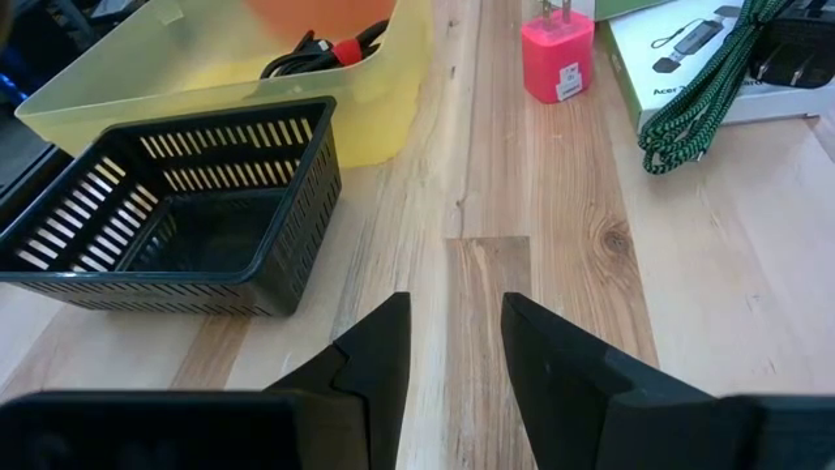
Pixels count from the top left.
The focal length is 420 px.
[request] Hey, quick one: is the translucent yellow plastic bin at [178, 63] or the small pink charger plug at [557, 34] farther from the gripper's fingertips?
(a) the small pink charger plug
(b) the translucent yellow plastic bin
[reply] b
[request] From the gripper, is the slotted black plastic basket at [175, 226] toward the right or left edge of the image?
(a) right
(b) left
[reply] b
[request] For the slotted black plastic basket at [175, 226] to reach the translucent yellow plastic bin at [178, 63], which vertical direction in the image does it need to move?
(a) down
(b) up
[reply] b
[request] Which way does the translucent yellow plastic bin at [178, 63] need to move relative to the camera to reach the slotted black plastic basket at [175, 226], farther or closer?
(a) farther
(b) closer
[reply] b
